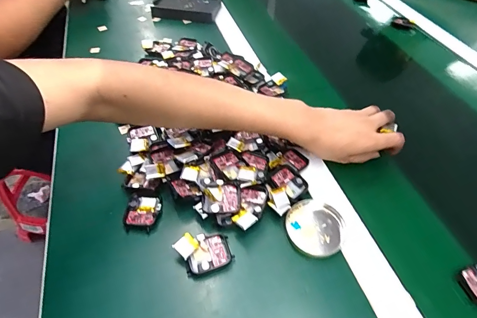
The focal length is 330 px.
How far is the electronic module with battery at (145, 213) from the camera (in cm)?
36.8
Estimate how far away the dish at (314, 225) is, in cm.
36.7
